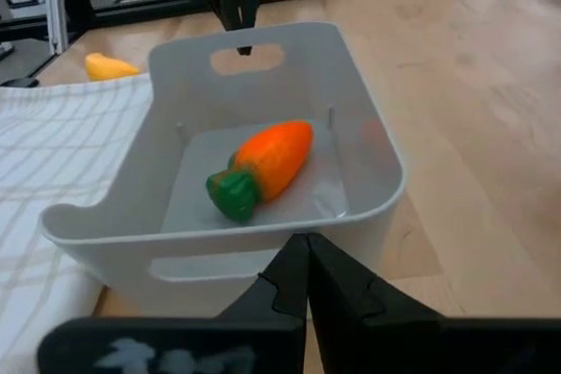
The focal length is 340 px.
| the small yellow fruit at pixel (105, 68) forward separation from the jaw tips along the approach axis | 30 cm |
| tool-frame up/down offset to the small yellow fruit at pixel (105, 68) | 5 cm up |
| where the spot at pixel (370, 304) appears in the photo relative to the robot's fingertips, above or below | below |
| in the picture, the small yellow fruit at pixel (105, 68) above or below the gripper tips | above |
